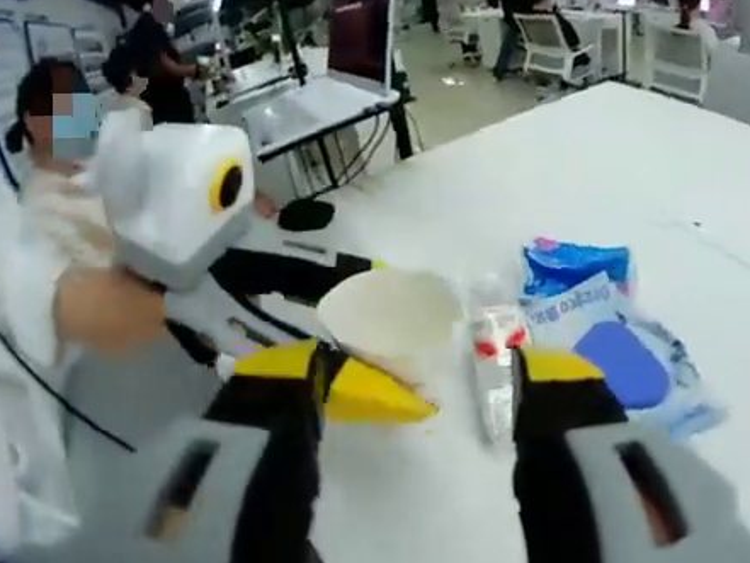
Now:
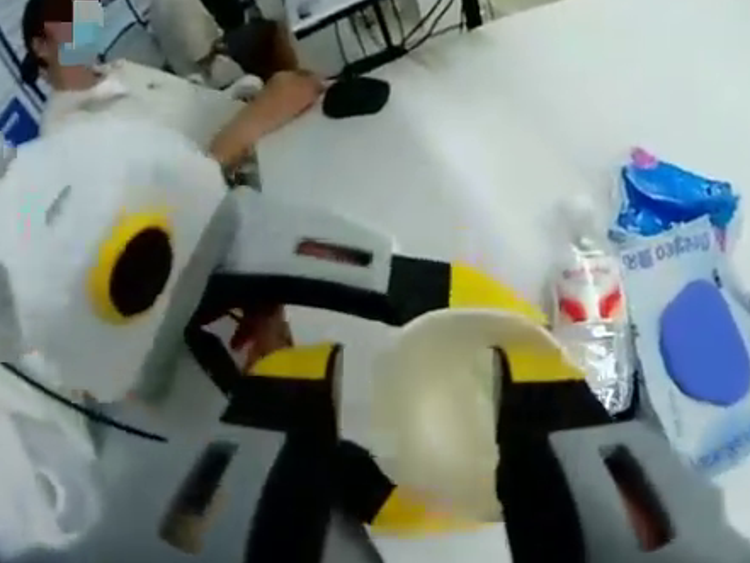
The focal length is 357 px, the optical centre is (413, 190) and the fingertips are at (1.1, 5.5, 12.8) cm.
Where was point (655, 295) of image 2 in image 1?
[564, 338]
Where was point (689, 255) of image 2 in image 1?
[592, 305]
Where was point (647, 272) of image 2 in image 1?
[554, 324]
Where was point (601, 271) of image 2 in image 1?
[506, 318]
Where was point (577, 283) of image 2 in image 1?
[486, 329]
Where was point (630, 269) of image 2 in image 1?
[538, 323]
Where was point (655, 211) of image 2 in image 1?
[558, 279]
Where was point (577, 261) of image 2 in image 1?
[485, 313]
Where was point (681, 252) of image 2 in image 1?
[583, 304]
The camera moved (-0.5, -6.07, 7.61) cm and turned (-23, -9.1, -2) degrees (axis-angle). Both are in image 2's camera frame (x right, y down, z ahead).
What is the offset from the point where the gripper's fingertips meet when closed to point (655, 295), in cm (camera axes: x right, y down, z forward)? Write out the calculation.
In image 1: (564, 338)
Lens distortion: large, but it has little effect on this depth
Without the rotation = (564, 338) rotated by (23, 9.1, 2) degrees = (617, 198)
Shift in y = 198 - 295 = -97 px
Pixels from centre = 198 - 190 = 8 px
Depth = (focal length * move down - pixels from centre * move ahead) / shift = (357 * (-6.07) - 8 * 7.61) / (-97) = (-2166.99 - 60.88) / (-97) = -2227.87 / (-97) = 23.0 cm
Right of the camera ~ 19.4 cm
Down from the camera ~ 8.4 cm
Offset = (right, down, depth) - fingertips = (19.4, 8.4, 23.0) - (1.1, 5.5, 12.8) = (18.3, 2.9, 10.2) cm
Between the fingers? no
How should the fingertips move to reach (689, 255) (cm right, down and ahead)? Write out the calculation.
In image 1: (592, 305)
Lens distortion: large, but it has little effect on this depth
Without the rotation = (592, 305) rotated by (23, 9.1, 2) degrees = (656, 169)
Shift in y = 169 - 255 = -86 px
Pixels from centre = 169 - 190 = -21 px
Depth = (focal length * move down - pixels from centre * move ahead) / shift = (357 * (-6.07) - (-21) * 7.61) / (-86) = (-2166.99 - (-159.81)) / (-86) = -2007.18 / (-86) = 23.3 cm
Right of the camera ~ 23.4 cm
Down from the camera ~ 5.6 cm
Offset = (right, down, depth) - fingertips = (23.4, 5.6, 23.3) - (1.1, 5.5, 12.8) = (22.3, 0.1, 10.5) cm
Between the fingers? no
